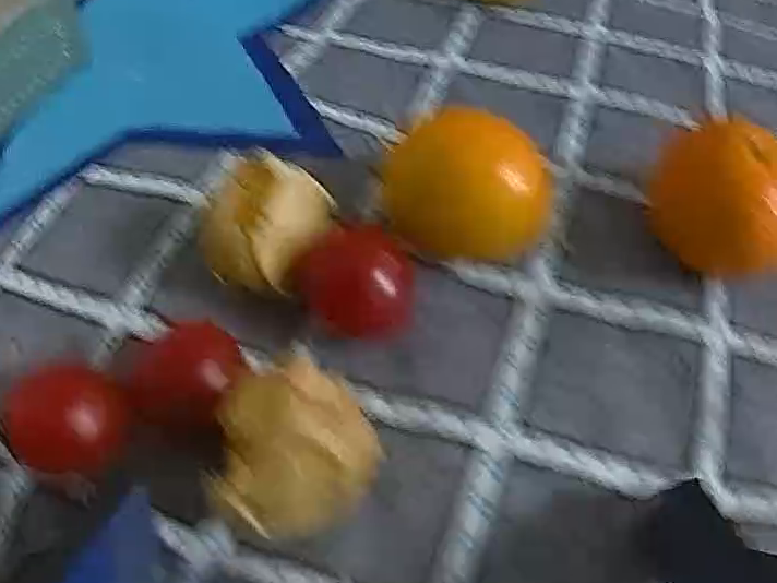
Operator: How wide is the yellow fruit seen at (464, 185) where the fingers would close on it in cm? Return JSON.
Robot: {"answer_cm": 3.5}
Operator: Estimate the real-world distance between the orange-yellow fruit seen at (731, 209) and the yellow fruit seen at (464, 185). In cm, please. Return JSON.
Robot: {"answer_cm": 5.8}
